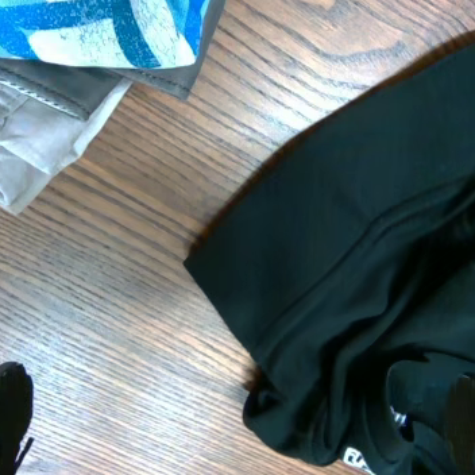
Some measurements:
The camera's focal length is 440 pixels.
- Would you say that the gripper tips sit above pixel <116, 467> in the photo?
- Yes.
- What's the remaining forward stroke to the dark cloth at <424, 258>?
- Close to 0.116 meters.
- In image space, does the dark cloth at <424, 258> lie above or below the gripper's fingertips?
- The dark cloth at <424, 258> appears above the gripper's fingertips in the image.
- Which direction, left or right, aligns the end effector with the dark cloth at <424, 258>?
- Confirmed: right.
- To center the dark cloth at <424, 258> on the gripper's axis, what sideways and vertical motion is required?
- It's 0.089 meters right and 0.033 meters down in the gripper's frame.
